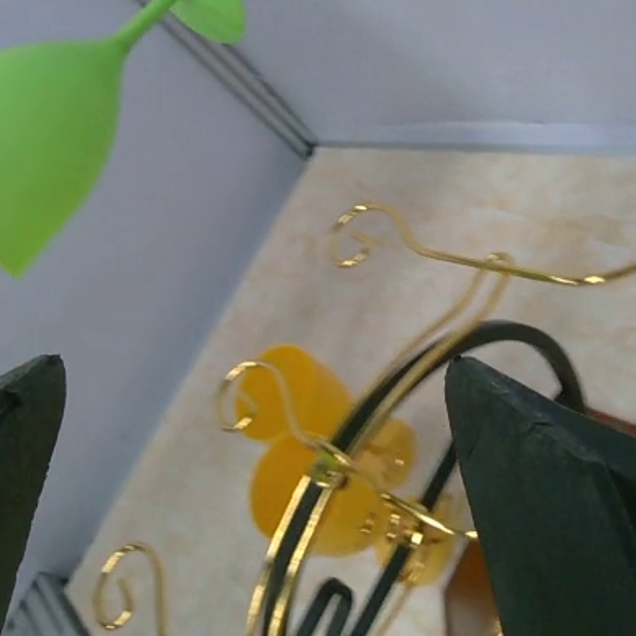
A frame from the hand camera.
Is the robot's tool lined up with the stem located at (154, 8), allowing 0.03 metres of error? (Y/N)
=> N
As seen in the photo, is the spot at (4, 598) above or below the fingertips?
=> below
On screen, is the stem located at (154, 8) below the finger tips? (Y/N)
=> N
